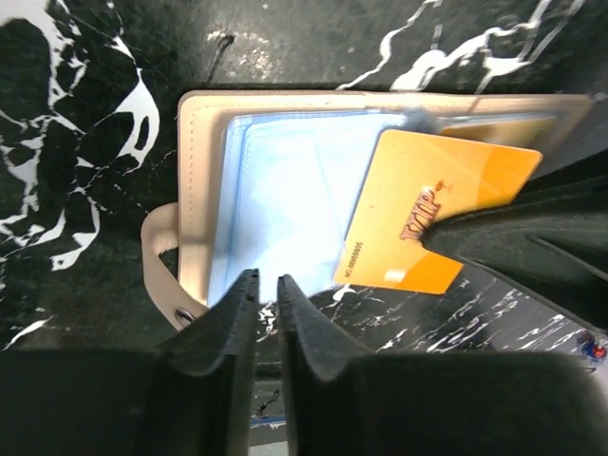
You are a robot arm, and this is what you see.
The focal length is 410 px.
- required lateral move for the golden-yellow credit card seen at [438, 176]: right
- the tan bifold card holder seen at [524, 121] depth estimate: 0.16 m
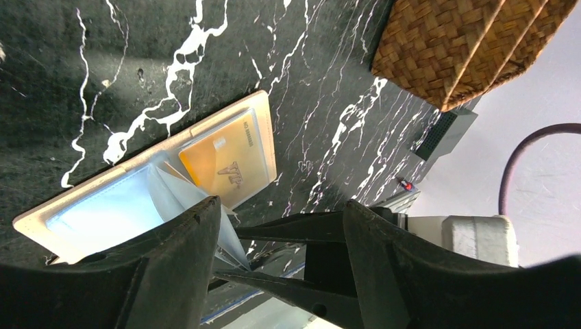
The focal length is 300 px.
- required lateral move for the woven basket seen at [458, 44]: right
- the gold VIP card seen at [223, 159] depth estimate: 0.21 m
